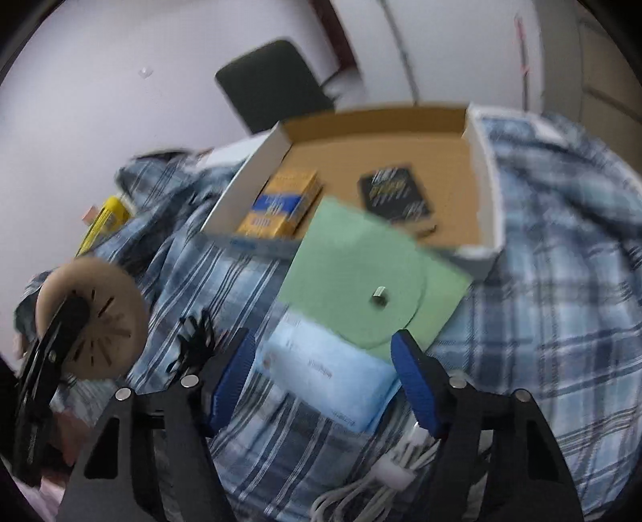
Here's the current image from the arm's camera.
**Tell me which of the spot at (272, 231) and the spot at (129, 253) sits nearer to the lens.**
The spot at (272, 231) is nearer the lens.

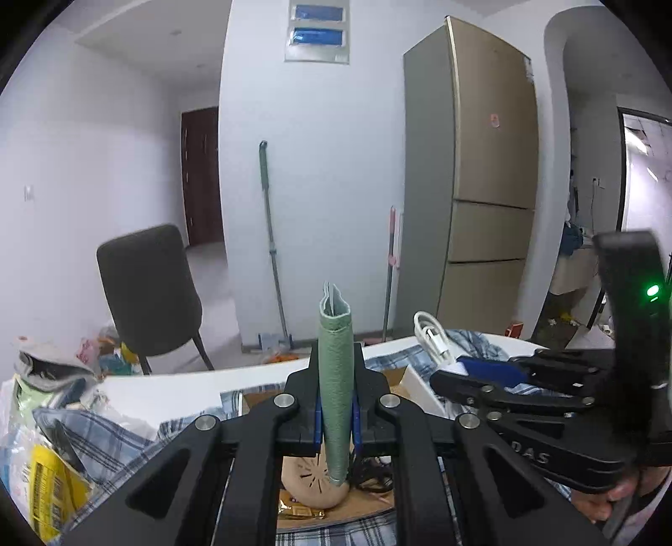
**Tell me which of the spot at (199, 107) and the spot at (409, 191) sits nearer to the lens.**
The spot at (409, 191) is nearer the lens.

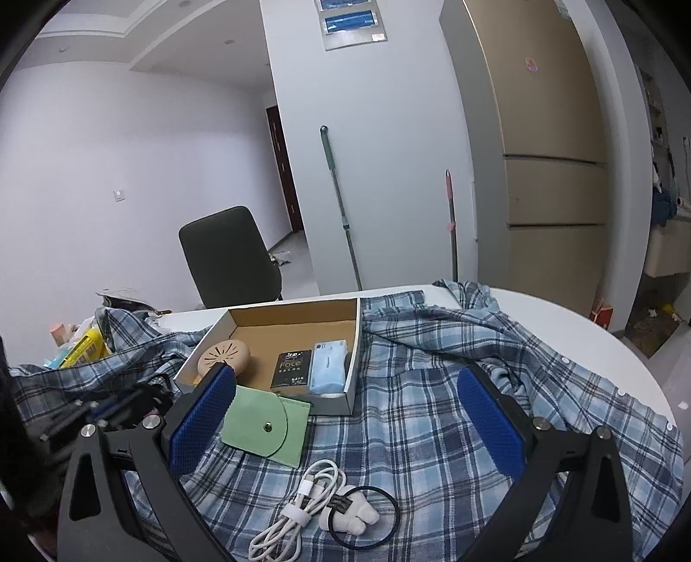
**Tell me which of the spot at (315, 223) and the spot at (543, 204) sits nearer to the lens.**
The spot at (543, 204) is nearer the lens.

